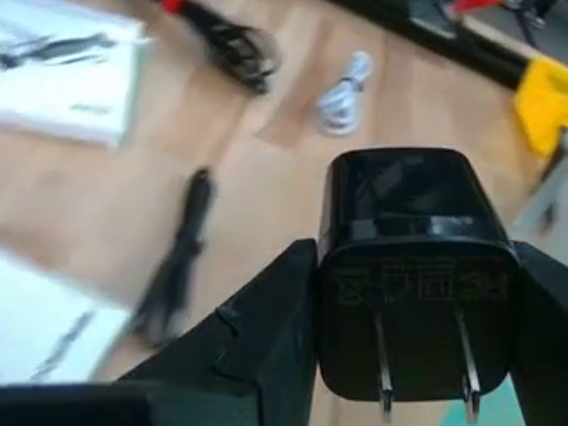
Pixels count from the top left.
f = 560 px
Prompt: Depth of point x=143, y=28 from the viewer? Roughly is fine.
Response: About 42 cm

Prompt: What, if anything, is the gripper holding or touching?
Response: The gripper is holding a black power adapter with two metal prongs.

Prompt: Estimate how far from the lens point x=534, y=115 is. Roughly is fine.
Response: About 52 cm

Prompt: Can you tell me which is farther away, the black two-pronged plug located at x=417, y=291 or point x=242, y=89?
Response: Point x=242, y=89

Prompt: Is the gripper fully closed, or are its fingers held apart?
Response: Its fingers are held apart by the object between them, so it is not fully closed.

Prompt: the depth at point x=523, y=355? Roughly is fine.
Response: About 9 cm

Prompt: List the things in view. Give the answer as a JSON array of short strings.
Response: ["black power adapter", "black gripper fingers", "bundled white cable", "bundled black cable", "black and red item", "white box or booklet with a dark picture", "white sheet or box with dark markings", "yellow object", "wooden surface"]

